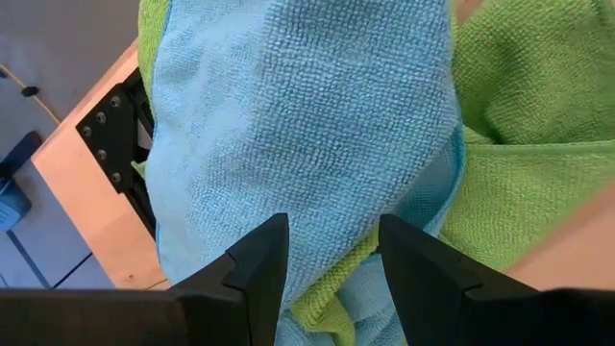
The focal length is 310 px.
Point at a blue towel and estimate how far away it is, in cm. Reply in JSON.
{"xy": [308, 131], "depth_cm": 10.8}
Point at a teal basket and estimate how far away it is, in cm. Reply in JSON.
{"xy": [15, 206], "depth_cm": 176.7}
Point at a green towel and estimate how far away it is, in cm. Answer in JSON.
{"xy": [534, 63], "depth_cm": 13.0}
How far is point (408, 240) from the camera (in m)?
0.083
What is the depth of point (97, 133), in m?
0.227
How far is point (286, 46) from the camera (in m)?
0.102
